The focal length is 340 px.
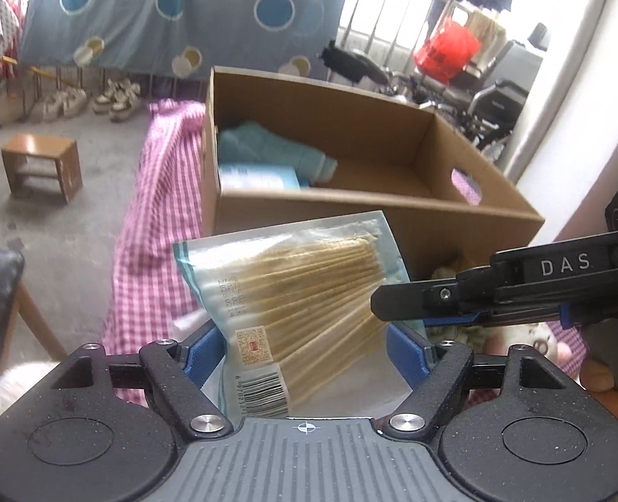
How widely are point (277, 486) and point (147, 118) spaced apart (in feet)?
5.538

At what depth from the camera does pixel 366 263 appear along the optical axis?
15.1 cm

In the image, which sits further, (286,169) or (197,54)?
(197,54)

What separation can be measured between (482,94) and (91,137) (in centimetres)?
162.8

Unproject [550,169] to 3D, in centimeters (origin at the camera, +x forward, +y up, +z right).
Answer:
(89.1, 27.0, 80.9)

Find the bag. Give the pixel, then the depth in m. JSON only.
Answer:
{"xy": [303, 296], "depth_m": 0.135}

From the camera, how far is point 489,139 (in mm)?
1200

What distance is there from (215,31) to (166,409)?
5.796 ft

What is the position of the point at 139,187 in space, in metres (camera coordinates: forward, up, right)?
(0.325, 0.068, -0.183)

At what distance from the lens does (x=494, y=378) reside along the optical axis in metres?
0.081

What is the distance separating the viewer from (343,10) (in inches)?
55.69

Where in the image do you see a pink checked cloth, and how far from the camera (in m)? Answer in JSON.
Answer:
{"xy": [154, 238], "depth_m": 0.302}

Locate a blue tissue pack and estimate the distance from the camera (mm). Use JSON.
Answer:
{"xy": [256, 178], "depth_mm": 363}

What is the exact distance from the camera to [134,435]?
1.96 inches

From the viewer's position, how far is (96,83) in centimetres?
138.7

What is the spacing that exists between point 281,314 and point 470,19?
2.159m

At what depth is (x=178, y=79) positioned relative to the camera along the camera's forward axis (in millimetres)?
1532

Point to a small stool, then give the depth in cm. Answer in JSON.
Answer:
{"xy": [41, 167], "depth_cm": 84.3}

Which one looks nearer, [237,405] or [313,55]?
[237,405]

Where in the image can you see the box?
(352, 207)

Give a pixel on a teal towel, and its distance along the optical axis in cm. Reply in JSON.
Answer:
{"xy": [261, 147], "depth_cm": 39.4}

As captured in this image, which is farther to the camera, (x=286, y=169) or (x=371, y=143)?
(x=371, y=143)

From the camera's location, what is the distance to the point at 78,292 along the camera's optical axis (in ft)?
2.306
